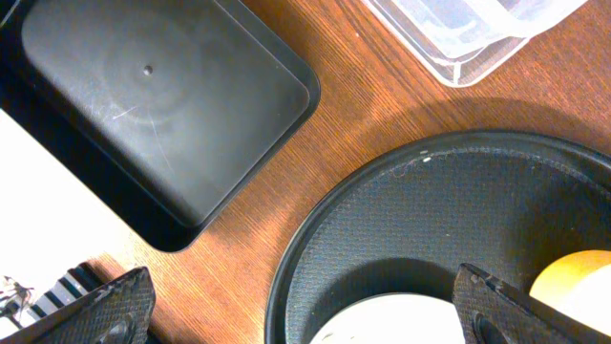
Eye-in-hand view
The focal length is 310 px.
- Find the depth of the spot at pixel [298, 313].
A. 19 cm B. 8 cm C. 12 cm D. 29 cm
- D
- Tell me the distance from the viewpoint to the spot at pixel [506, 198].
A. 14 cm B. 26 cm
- B
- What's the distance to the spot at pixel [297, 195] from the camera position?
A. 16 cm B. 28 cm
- B
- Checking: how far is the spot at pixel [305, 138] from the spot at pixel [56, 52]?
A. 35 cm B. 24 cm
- B
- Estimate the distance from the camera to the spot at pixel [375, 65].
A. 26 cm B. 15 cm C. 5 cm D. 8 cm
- A
